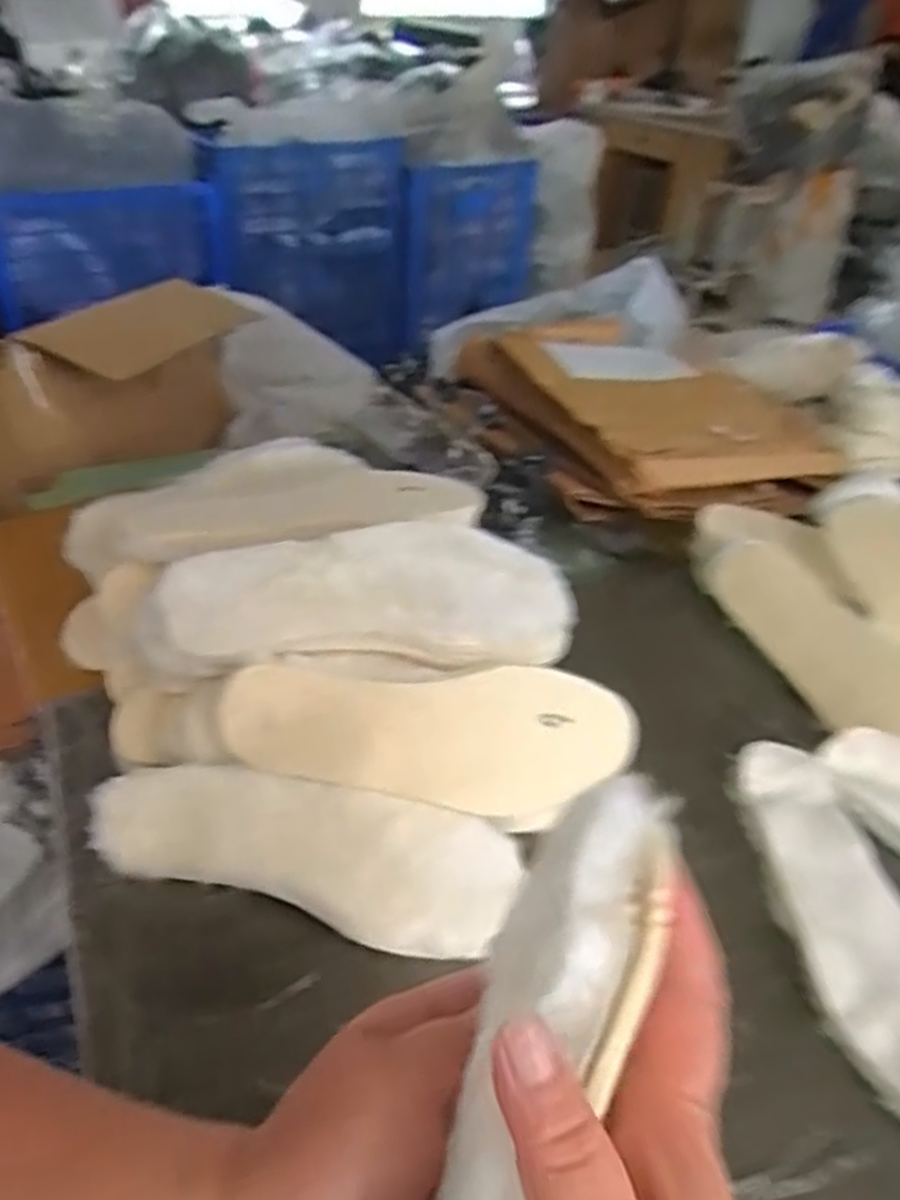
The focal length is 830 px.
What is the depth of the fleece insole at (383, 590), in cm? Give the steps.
Endpoints: (140, 609), (572, 592)
True size: about 29.1 cm
Apparent size = sqrt((572 - 140)^2 + (609 - 592)^2) = 432 px
Depth = focal length * true size / apparent size = 830 * 29.1 / 432 = 55.9 cm
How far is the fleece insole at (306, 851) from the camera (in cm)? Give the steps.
Endpoints: (88, 798), (511, 906)
True size: about 26.8 cm
Apparent size = sqrt((511 - 88)^2 + (906 - 798)^2) = 437 px
Depth = focal length * true size / apparent size = 830 * 26.8 / 437 = 50.9 cm
